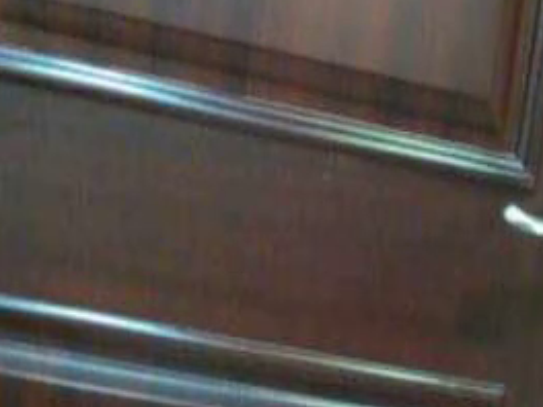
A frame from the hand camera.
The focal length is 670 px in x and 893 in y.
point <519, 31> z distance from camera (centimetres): 51.7
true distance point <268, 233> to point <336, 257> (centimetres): 5.5
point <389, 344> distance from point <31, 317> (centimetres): 28.2
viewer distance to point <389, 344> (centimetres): 53.3
